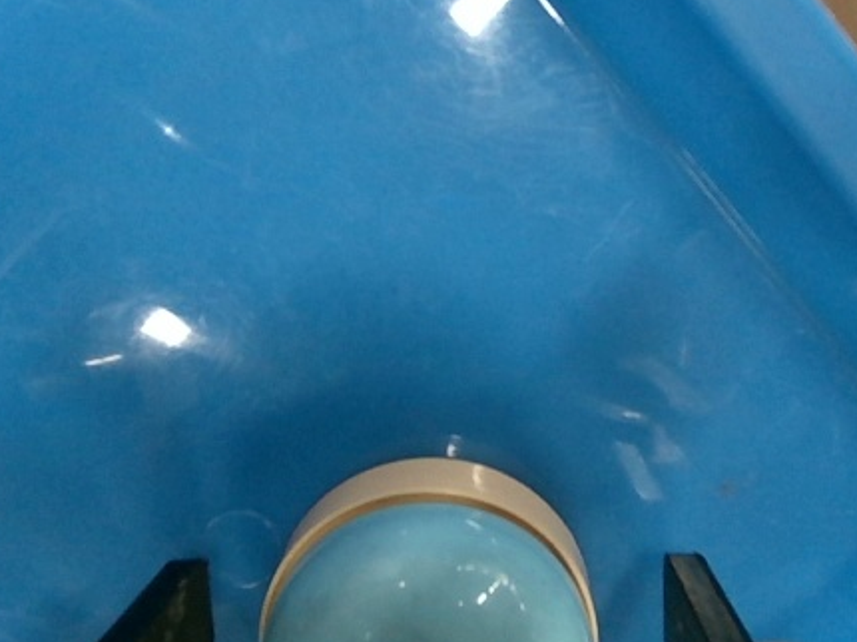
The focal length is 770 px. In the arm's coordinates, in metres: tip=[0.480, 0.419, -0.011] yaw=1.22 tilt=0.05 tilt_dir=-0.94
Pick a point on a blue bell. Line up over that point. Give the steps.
Blue bell: pixel (429, 617)
Where the gripper would land: (437, 571)
Gap right in the image ≈ 0.002 m
Gap up in the image ≈ 0.015 m (measured in the arm's xy plane; from this camera angle, the point appears below the landing spot)
Image right, in the arm's axes = (cos(yaw), sin(yaw)) = (cos(1.22), sin(1.22)) = (0.344, 0.939)
Image up, in the arm's axes = (-sin(yaw), cos(yaw)) = (-0.939, 0.344)
Move = gap right · image right + gap up · image up = 0.002 · (0.344, 0.939) + 0.015 · (-0.939, 0.344) = (-0.013, 0.007) m
Goal = tip + move = (0.480, 0.419) + (-0.013, 0.007) = (0.467, 0.426) m
Length of the move = √((-0.013)² + 0.007²) = 0.015 m
Lined up to begin with (within 0.02 m)? 0.015 < 0.02, so yes
